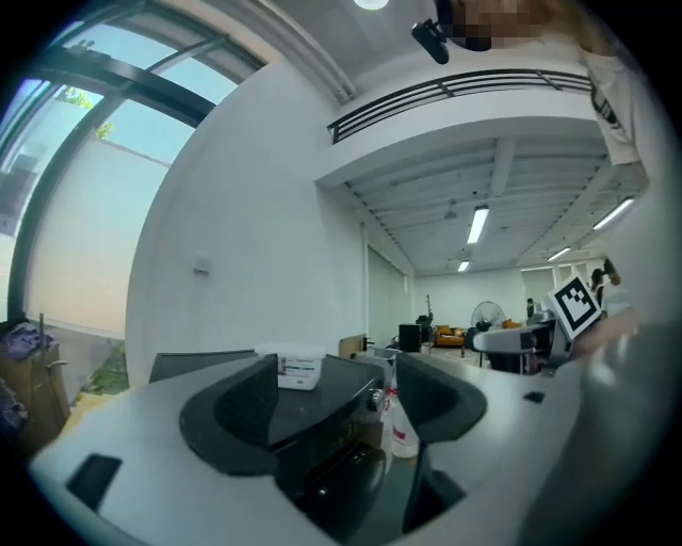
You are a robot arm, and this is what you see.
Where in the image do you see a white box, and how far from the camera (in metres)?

299,371, 0.32 meters

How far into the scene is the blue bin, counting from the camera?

I don't see a blue bin.

